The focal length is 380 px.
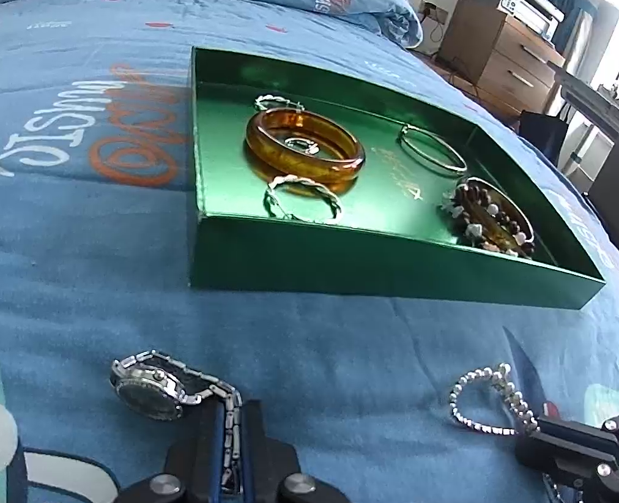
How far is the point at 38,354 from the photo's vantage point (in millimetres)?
99

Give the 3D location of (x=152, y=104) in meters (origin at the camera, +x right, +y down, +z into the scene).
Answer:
(-0.104, -0.107, 0.235)

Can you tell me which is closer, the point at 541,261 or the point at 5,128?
the point at 5,128

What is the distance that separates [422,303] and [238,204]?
99 millimetres

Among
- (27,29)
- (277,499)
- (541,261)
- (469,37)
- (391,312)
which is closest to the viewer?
(277,499)

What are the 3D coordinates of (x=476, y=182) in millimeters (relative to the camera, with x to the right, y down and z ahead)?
(137, -60, 283)

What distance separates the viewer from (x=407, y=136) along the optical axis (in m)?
0.331

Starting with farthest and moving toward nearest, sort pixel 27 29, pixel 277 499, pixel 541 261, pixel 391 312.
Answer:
pixel 27 29 → pixel 541 261 → pixel 391 312 → pixel 277 499

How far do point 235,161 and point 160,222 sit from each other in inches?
2.65

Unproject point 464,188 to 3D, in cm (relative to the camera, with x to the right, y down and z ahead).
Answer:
(10.9, -4.6, 24.5)

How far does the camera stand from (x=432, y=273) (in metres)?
0.163

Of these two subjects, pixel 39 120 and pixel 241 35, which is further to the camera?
pixel 241 35

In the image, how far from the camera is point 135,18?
488 millimetres

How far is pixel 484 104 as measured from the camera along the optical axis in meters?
1.587

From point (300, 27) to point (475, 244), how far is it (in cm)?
72.0

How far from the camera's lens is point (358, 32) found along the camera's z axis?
103.3 centimetres

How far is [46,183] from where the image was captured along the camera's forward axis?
150mm

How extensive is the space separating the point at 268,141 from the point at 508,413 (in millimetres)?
186

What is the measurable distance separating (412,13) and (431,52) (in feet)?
2.238

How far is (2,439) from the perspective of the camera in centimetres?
7.5

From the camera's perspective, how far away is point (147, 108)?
230mm

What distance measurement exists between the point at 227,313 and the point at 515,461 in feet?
0.471
